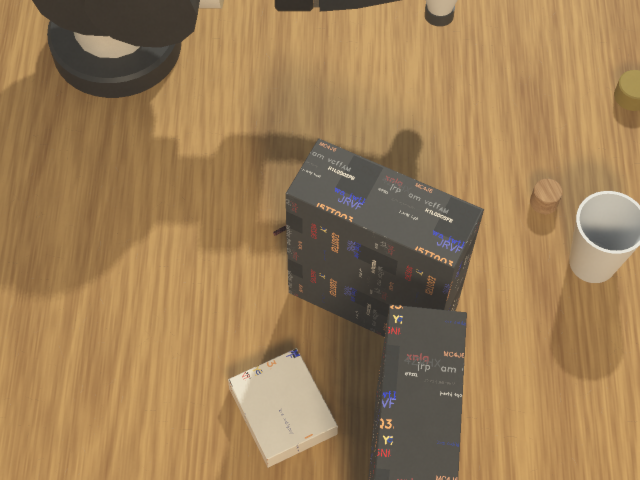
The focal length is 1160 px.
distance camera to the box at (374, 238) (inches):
37.9
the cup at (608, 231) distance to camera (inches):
45.2
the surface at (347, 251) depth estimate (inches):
39.6
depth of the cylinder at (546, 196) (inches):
46.1
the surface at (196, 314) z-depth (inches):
44.6
